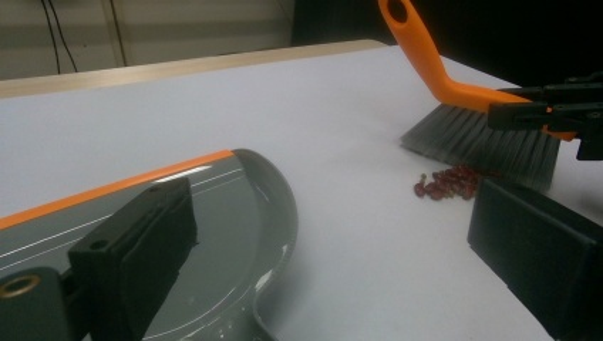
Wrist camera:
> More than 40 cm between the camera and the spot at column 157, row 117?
no
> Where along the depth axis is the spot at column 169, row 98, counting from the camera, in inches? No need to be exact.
13 in
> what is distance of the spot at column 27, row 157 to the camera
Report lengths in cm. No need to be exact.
24 cm
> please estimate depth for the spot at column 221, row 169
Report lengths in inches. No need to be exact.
10 in
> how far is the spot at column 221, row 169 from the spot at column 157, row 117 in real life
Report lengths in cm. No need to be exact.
11 cm
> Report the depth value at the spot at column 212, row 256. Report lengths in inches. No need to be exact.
8 in
